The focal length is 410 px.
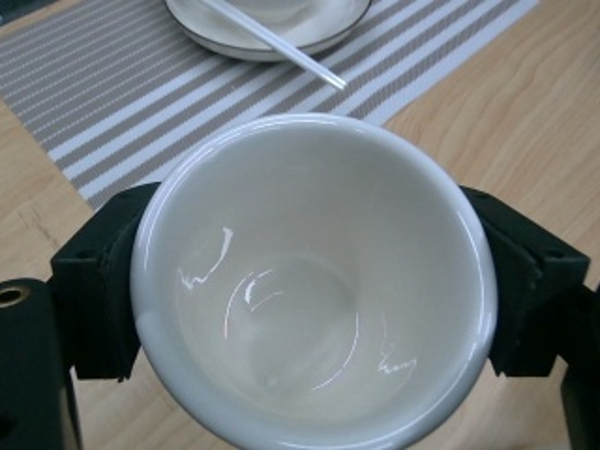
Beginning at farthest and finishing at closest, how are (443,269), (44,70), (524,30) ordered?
(524,30), (44,70), (443,269)

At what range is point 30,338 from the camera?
5.9cm

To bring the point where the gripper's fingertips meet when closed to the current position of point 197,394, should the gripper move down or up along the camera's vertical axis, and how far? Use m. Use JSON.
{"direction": "down", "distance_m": 0.034}

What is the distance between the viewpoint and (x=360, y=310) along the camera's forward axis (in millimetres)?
108

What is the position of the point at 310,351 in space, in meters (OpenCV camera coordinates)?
(0.002, 0.032, 0.104)

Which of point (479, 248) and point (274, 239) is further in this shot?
point (274, 239)

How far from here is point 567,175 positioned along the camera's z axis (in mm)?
304

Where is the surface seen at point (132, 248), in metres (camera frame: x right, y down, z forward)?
(-0.035, 0.005, 0.083)

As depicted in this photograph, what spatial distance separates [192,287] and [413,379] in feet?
0.17

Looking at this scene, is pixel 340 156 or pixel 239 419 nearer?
pixel 239 419

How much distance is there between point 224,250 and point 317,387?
4.1 cm

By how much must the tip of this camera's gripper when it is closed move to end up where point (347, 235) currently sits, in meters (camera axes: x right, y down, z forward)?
(0.015, 0.007, 0.001)

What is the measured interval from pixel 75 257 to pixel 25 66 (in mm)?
355

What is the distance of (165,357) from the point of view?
2.87 inches

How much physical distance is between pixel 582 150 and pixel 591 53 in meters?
0.12

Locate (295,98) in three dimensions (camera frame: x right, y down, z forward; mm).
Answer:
(-4, -101, 326)

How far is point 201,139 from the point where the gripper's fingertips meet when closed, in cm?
21.3

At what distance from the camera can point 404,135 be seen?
1.025 feet

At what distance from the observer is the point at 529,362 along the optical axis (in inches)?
3.27

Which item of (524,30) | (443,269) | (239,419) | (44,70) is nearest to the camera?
(239,419)

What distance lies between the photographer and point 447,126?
32.0cm

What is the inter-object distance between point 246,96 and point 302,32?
8.6cm

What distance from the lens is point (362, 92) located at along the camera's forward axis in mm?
334

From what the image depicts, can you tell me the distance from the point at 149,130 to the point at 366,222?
24.8 cm

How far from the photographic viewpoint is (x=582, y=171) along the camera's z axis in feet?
1.01

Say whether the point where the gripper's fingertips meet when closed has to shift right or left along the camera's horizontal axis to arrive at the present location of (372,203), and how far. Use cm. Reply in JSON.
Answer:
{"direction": "right", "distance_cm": 2.0}
